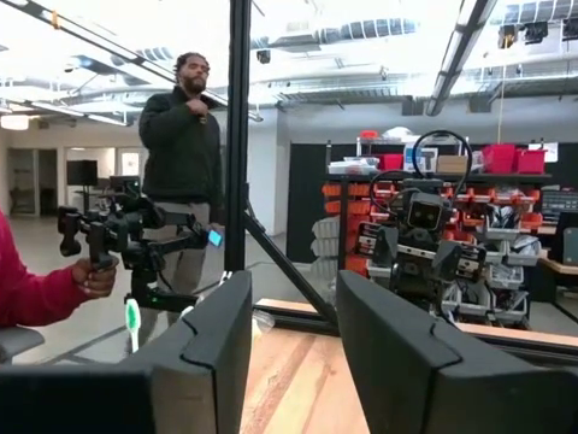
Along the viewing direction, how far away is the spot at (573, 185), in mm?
4421 mm
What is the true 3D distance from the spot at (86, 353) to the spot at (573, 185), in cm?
494.7 cm
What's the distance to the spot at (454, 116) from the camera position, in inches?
192.1 in
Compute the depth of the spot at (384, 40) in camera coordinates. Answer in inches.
153.1 in
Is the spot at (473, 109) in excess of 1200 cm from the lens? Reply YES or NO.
NO
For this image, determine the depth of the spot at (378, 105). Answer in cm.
511.0 cm
